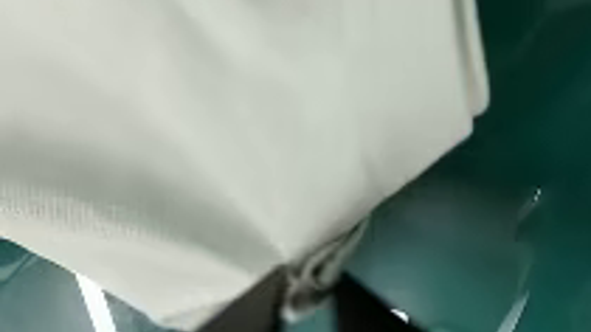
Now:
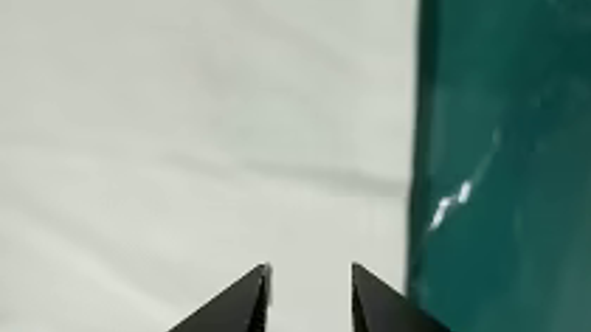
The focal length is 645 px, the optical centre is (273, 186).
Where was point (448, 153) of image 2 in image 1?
out of view
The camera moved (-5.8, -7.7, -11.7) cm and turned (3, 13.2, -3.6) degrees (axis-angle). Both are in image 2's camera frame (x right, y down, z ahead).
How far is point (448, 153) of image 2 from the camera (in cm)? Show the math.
Match in image 1: out of view, so can't triangulate
Estimated depth ≈ 24.5 cm
